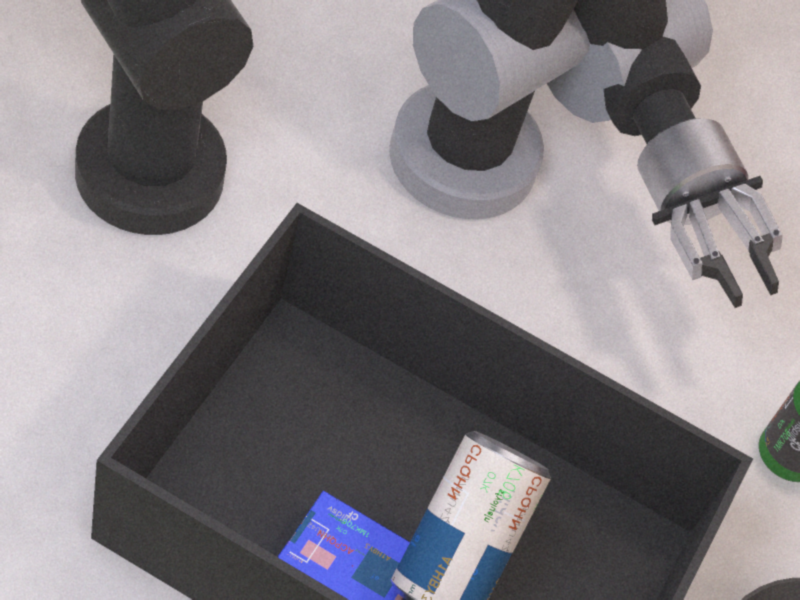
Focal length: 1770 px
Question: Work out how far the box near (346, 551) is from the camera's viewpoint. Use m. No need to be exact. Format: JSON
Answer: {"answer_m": 1.3}

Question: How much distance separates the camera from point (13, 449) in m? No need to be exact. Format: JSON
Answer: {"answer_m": 1.3}

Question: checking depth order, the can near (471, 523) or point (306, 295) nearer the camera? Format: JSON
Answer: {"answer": "can near (471, 523)"}

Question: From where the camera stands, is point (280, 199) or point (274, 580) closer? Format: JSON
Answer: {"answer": "point (274, 580)"}

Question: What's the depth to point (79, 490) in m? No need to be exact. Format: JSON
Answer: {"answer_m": 1.3}

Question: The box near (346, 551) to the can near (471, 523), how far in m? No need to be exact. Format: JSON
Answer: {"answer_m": 0.1}

